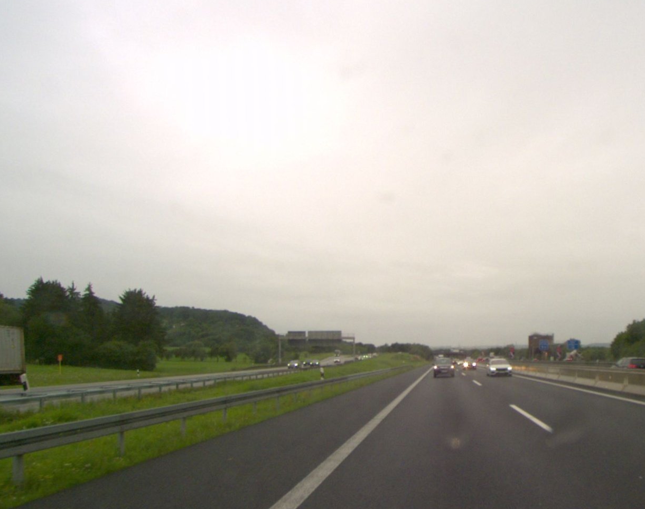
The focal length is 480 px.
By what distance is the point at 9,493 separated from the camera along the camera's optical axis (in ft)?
22.1

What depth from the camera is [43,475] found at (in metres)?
7.26

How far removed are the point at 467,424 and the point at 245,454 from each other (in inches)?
201

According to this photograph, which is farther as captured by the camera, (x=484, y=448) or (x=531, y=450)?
(x=484, y=448)

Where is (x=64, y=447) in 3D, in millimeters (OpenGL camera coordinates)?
(-3570, -2821, -7579)

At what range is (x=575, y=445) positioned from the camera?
289 inches

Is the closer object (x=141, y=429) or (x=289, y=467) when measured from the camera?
(x=289, y=467)

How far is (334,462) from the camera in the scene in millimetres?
7574

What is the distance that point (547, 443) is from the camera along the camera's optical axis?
7718 millimetres

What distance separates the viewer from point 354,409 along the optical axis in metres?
15.9

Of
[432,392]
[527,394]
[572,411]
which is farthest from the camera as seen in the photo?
[432,392]

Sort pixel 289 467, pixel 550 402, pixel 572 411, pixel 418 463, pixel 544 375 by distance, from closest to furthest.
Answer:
pixel 418 463 → pixel 289 467 → pixel 572 411 → pixel 550 402 → pixel 544 375

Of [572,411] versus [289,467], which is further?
[572,411]

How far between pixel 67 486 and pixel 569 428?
9.20 m

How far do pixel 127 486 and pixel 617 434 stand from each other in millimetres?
8568

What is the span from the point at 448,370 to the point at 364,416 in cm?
2769

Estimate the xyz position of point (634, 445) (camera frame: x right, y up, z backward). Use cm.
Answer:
(542, -321, -696)

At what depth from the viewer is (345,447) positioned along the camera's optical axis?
899 cm

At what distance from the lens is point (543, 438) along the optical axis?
27.3ft

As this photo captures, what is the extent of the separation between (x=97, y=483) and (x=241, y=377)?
28.5 m

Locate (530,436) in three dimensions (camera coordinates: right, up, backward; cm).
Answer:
(411, -352, -847)

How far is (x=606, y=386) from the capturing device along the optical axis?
1771cm

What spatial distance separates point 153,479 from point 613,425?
30.2 ft
